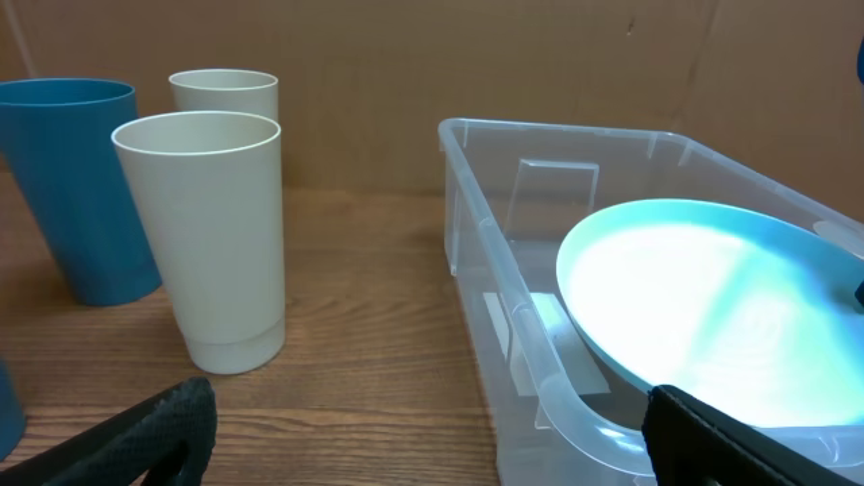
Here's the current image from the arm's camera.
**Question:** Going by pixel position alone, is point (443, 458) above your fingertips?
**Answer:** No.

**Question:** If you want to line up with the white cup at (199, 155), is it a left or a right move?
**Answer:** Left for the white cup at (199, 155).

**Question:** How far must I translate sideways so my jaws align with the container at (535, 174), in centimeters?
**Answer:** Something like 10.9 centimeters to the right.

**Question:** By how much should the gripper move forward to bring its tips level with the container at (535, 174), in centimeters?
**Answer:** It's 38.6 centimeters.

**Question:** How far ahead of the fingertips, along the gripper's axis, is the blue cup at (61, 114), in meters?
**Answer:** 0.215 meters or so.

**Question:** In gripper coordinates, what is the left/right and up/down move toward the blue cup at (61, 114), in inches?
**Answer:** Go 9.4 inches to the left and 1.0 inches up.

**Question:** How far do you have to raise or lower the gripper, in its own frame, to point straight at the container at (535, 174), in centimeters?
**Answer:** Move the gripper 6.8 centimeters down.

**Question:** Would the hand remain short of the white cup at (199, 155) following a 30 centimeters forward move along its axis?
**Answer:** no

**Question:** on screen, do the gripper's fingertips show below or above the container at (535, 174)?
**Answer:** In the frame, the gripper's fingertips are below the container at (535, 174).

